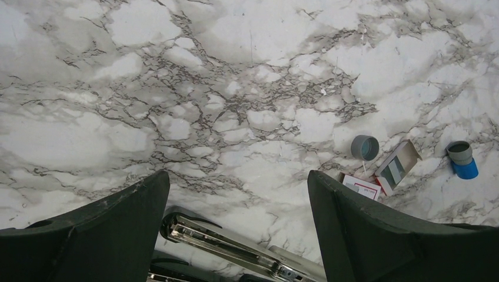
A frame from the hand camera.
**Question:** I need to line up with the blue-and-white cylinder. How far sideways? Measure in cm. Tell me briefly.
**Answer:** From here, 33.2 cm to the right.

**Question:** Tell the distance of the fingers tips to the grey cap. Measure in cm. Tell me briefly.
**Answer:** Roughly 22.6 cm.

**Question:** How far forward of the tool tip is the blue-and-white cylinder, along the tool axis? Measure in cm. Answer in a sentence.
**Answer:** I'd say 14.6 cm.

